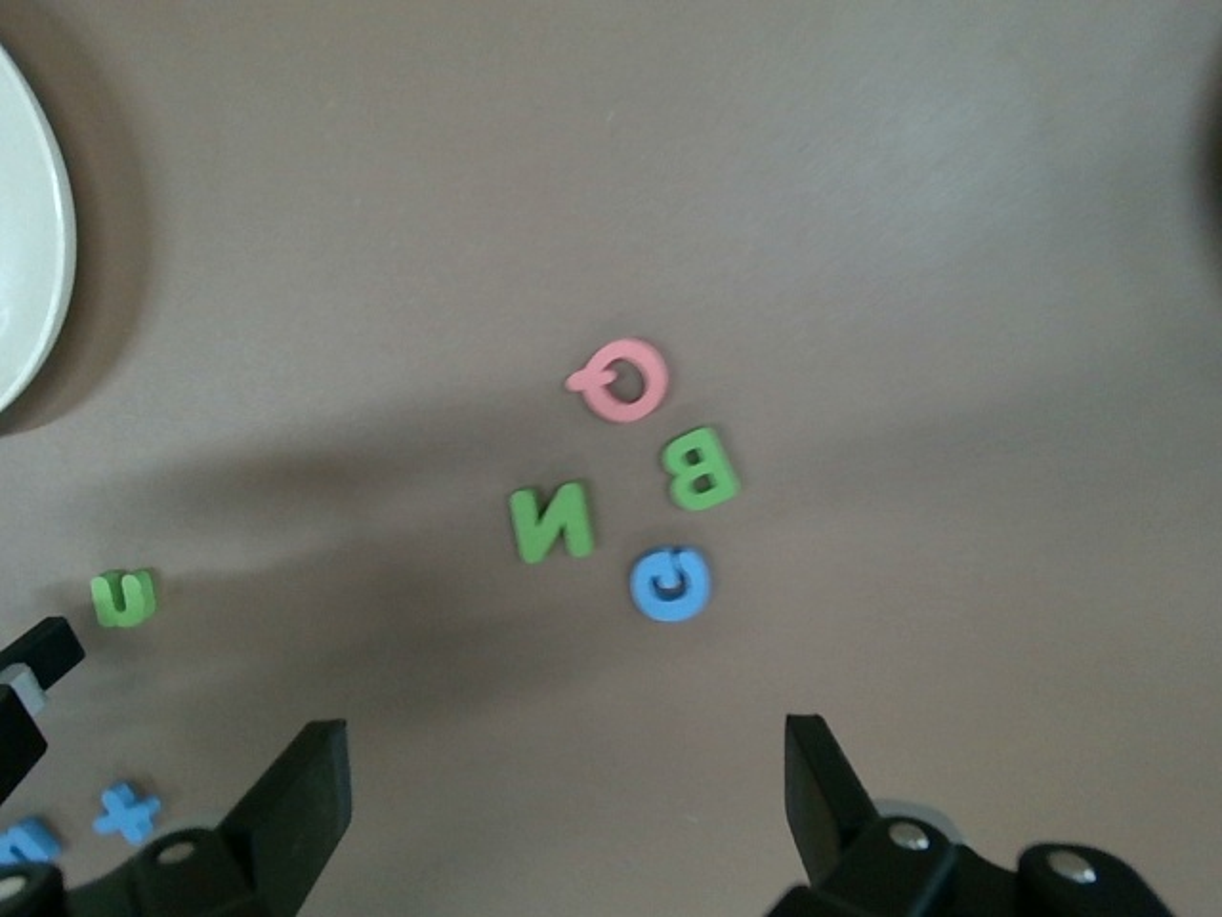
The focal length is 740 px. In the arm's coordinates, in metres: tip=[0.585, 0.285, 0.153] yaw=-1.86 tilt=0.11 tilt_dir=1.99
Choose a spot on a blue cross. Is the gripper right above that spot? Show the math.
Blue cross: at (128, 816)
Spot straight below the gripper: (616, 535)
Error right in the image ≈ -0.231 m
Error up in the image ≈ -0.138 m
Image right, in the arm's axes = (cos(yaw), sin(yaw)) = (cos(-1.86), sin(-1.86)) = (-0.285, -0.958)
Image up, in the arm's axes = (-sin(yaw), cos(yaw)) = (0.958, -0.285)
Move = error right × image right + error up × image up = -0.231 × (-0.285, -0.958) + (-0.138) × (0.958, -0.285) = (-0.066, 0.261) m
Goal = tip + move = (0.585, 0.285) + (-0.066, 0.261) = (0.519, 0.546) m
Distance to move = √((-0.066)² + 0.261²) = 0.269 m
Lined up (within 0.02 m)? 0.269 ≥ 0.02, so no
